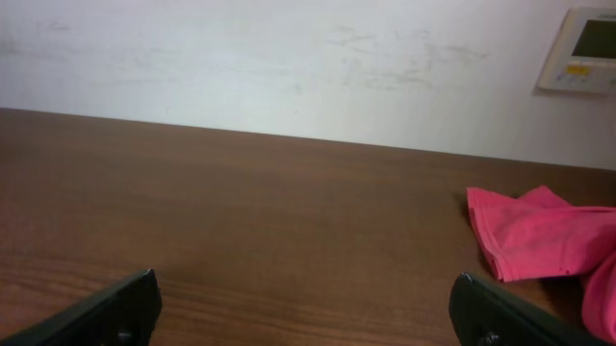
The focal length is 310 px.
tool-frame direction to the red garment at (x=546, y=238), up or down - Down
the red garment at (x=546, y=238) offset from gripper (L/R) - Right by 0.26 meters
